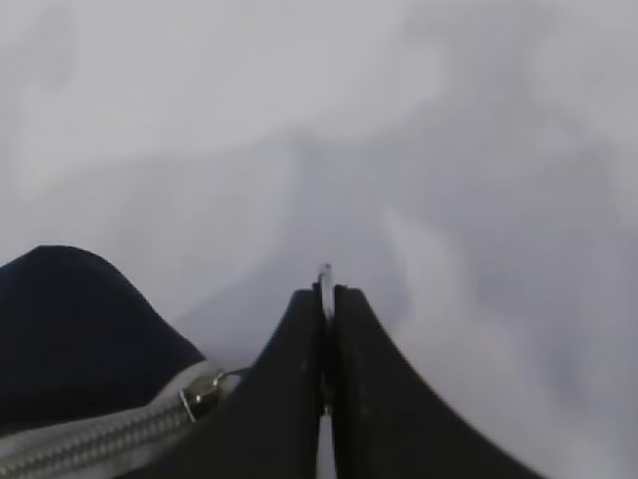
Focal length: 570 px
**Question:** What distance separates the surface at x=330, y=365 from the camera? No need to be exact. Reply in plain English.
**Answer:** I'd estimate 105 mm.

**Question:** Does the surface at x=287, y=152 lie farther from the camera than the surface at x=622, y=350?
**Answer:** Yes.

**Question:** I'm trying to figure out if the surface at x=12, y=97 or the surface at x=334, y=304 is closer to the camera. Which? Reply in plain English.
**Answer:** Going with the surface at x=334, y=304.

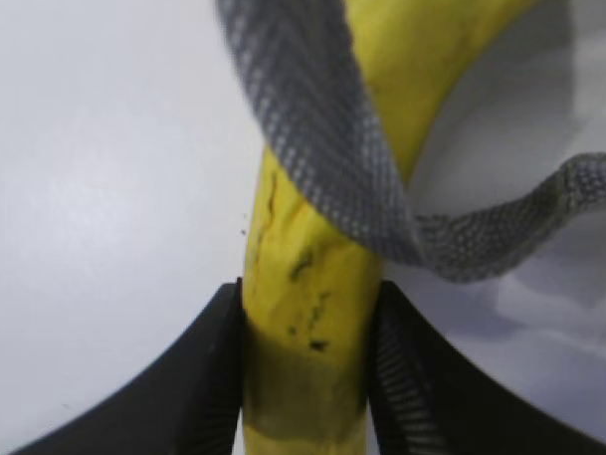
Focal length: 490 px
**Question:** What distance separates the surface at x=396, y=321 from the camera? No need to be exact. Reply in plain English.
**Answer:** I'd estimate 96 mm.

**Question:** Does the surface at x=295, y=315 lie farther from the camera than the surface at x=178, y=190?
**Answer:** No.

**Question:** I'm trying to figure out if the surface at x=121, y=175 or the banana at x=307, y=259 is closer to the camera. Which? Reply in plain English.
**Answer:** Going with the banana at x=307, y=259.

